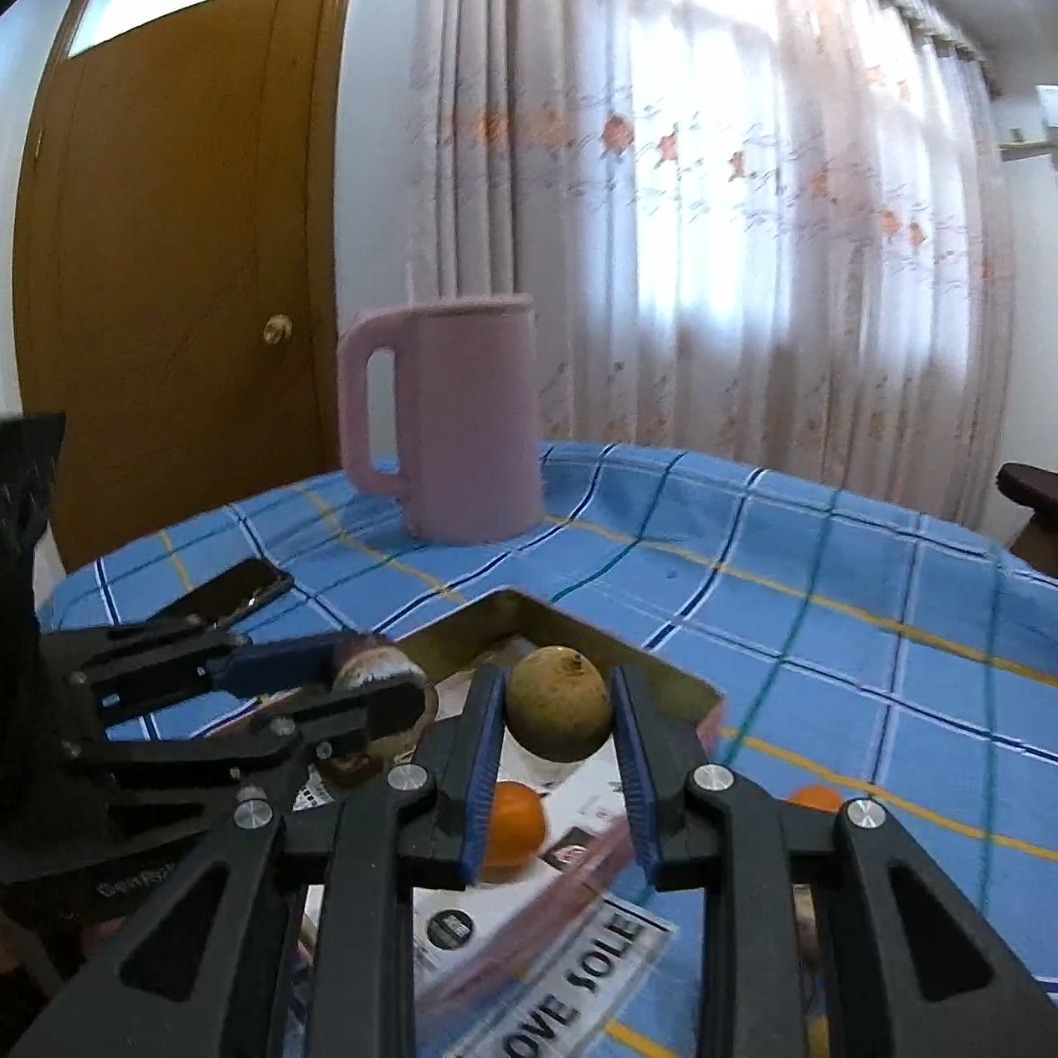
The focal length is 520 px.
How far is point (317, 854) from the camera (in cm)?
6.2
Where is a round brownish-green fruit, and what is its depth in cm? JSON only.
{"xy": [558, 708], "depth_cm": 10.7}
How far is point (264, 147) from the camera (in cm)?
70.0
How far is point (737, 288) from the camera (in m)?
1.114
